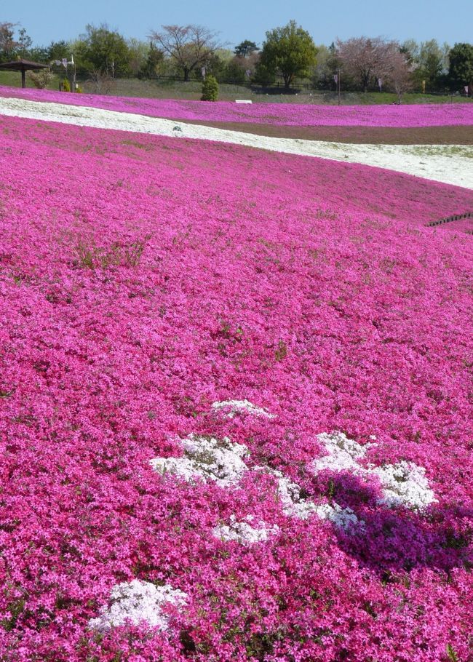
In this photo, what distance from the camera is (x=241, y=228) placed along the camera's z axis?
15984 mm

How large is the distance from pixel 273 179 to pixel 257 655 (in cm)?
2389

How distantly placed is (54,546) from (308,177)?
26103 millimetres

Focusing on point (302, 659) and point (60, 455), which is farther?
point (60, 455)

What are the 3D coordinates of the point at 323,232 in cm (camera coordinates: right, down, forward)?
(287, -326, 1727)

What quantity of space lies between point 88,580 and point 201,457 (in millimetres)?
2298

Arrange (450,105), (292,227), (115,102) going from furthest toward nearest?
(450,105) → (115,102) → (292,227)

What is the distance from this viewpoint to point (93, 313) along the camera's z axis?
31.8ft

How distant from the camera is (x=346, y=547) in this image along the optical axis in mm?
5949

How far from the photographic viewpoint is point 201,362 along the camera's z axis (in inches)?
360

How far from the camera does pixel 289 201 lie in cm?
2128

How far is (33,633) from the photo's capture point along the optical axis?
4531 mm

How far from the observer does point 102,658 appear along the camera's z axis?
4.36 metres

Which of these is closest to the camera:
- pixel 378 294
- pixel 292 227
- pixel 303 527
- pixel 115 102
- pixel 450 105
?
pixel 303 527

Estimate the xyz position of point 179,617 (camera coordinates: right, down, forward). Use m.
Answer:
(-0.52, 2.62, 4.78)

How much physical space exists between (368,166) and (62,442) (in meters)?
33.1

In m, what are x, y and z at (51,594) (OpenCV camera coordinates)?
(-1.70, 2.42, 4.79)

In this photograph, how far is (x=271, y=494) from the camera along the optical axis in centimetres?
650

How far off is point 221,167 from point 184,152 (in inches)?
108

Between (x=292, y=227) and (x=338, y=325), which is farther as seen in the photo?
(x=292, y=227)

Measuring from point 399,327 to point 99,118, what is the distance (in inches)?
1168

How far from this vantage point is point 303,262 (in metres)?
14.2

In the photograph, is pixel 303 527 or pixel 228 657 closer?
pixel 228 657
